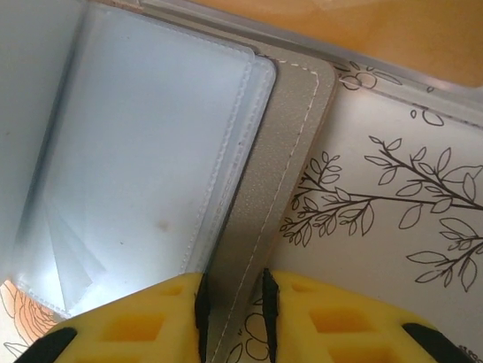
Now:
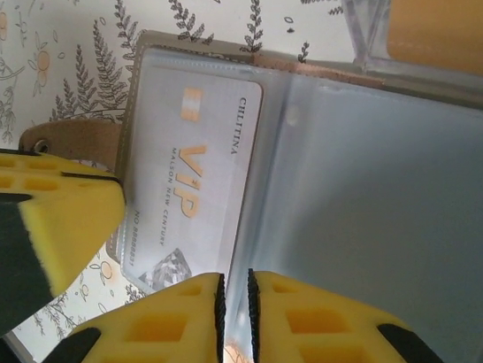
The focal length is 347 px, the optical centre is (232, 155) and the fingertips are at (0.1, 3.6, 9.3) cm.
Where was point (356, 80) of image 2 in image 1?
[128, 7]
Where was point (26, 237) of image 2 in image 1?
out of view
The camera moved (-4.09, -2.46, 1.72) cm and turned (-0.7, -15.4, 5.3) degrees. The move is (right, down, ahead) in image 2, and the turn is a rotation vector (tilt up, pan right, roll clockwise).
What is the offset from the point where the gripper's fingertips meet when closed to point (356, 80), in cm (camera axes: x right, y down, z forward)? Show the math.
Match in image 1: (128, 7)
Lens distortion: small
With the camera's turn undone = (128, 7) rotated by (0.7, 15.4, -5.3) degrees = (211, 15)
Shift in x = 211 - 356 = -145 px
Pixels from centre = 211 - 232 = -21 px
Depth = (focal length * move right - pixels from centre * move ahead) / shift = (347 * (-4.09) - (-21) * 1.72) / (-145) = (-1419.23 - (-36.12)) / (-145) = -1383.11 / (-145) = 9.5 cm
Right of the camera = (x - centre x) * depth / focal length = (356 - 232) * 9.5 / 347 = 3.4 cm
Down from the camera = (y - centre y) * depth / focal length = (80 - 155) * 9.5 / 347 = -2.1 cm
Offset = (right, down, depth) - fingertips = (3.4, -2.1, 9.5) - (0.1, 3.6, 9.3) = (3.3, -5.7, 0.2) cm
If I closed now, would that point be between the fingertips? no
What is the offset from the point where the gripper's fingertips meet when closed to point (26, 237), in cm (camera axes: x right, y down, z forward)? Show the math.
Match in image 1: out of view, so can't triangulate
Estimated depth ≈ 10.1 cm
Right of the camera = (x - centre x) * depth / focal length = (26 - 232) * 10.1 / 347 = -6.0 cm
Down from the camera = (y - centre y) * depth / focal length = (237 - 155) * 10.1 / 347 = 2.4 cm
Offset = (right, down, depth) - fingertips = (-6.0, 2.4, 10.1) - (0.1, 3.6, 9.3) = (-6.1, -1.2, 0.8) cm
If I closed now, would that point be between the fingertips? no
